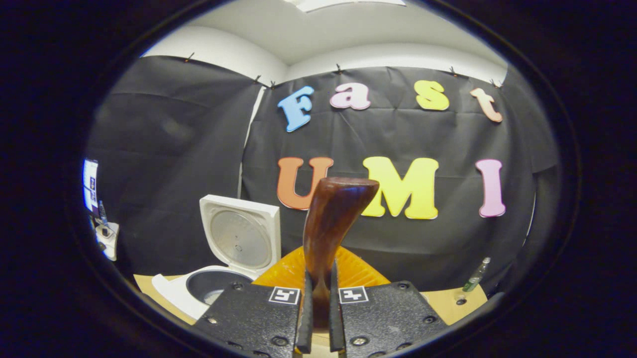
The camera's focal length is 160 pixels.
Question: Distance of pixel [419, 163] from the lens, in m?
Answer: 0.619 m

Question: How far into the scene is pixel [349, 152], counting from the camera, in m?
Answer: 0.764 m

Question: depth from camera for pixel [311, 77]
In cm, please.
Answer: 94.9 cm

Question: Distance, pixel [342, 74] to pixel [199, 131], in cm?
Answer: 109.7 cm

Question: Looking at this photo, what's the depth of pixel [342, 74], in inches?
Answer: 34.0 in

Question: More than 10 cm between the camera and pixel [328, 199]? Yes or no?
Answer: no

